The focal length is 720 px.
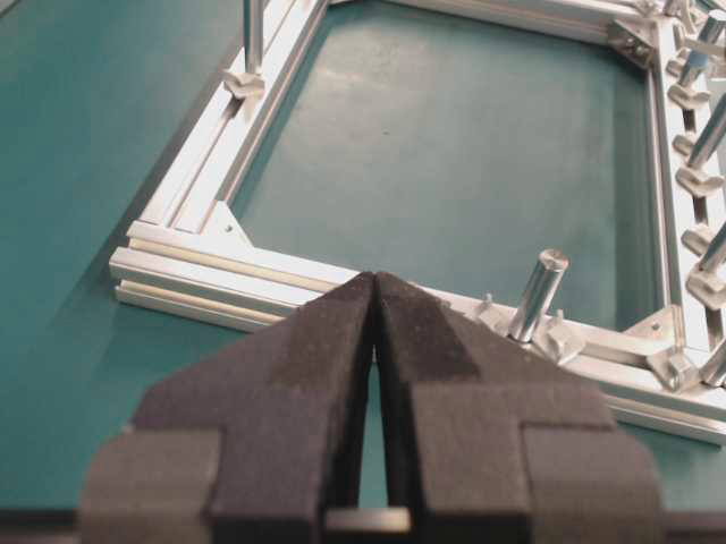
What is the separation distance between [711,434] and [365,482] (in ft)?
0.540

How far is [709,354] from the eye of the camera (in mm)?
342

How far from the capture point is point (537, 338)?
1.110 feet

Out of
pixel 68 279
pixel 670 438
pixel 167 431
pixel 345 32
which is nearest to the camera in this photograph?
pixel 167 431

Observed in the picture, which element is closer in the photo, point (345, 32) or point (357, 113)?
point (357, 113)

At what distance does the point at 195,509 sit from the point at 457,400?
29mm

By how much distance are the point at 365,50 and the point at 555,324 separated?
288 mm

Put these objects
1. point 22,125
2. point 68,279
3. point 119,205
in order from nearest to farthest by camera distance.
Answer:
point 68,279, point 119,205, point 22,125

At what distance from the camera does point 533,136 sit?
0.489 meters

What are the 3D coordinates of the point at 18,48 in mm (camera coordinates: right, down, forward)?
(-232, -153, 502)

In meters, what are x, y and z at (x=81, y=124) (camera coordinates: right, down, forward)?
(-0.170, -0.090, 0.454)

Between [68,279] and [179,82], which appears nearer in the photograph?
[68,279]

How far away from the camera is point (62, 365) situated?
0.338 metres

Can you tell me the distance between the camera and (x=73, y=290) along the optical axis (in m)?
0.368

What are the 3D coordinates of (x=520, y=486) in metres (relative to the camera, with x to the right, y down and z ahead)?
(0.016, 0.020, 0.067)

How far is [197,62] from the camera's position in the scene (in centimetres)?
51.0

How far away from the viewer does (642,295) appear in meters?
0.402

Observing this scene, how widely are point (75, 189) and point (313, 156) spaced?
14.3 cm

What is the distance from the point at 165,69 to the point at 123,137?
7.8 cm

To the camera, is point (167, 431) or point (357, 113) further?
point (357, 113)

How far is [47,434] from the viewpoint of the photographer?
1.034 ft

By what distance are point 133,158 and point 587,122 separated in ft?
1.006

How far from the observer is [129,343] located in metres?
0.350
